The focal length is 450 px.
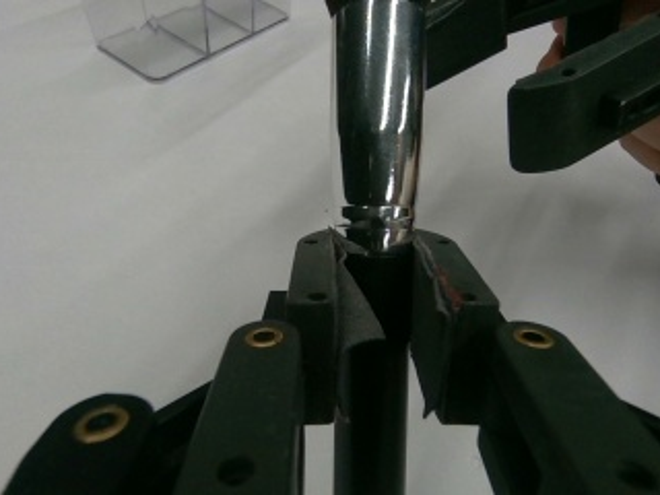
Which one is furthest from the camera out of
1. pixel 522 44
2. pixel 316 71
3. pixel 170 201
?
pixel 522 44

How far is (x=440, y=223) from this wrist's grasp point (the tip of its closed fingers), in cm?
12.8

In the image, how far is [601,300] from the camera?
214 millimetres

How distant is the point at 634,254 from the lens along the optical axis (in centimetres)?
23.6

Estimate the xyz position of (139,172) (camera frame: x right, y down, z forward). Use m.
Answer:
(-0.095, -0.038, 0.223)

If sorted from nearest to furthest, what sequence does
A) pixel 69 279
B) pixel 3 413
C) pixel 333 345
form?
1. pixel 333 345
2. pixel 3 413
3. pixel 69 279

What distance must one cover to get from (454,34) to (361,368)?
11.5cm

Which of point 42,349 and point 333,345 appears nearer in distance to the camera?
point 333,345

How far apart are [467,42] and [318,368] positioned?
0.125m

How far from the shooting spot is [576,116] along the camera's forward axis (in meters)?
0.094

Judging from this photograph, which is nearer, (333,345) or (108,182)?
(333,345)

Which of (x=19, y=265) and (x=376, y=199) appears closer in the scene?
(x=376, y=199)

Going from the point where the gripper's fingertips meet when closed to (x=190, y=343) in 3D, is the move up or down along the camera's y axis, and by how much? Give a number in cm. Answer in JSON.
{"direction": "down", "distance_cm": 3.0}

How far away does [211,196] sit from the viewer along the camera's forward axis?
0.220 metres

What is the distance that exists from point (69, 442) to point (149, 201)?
176 millimetres

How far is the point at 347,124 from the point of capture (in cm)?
8.1

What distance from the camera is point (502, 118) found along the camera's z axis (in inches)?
11.64

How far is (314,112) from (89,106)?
126mm

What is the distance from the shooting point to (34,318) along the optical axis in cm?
17.1

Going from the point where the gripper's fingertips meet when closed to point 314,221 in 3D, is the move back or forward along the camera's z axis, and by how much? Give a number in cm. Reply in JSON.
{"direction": "forward", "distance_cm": 10.6}

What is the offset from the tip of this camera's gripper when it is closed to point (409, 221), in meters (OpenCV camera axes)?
(0.006, -0.013, -0.028)

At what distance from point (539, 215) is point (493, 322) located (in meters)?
0.197

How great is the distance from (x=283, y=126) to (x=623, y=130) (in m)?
0.189

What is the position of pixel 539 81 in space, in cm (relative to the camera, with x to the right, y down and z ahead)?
(4.4, -3.5, 9.3)

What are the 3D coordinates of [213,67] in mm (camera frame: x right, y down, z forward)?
(-74, -115, 284)

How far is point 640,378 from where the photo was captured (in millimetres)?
191

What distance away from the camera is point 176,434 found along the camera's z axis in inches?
2.46
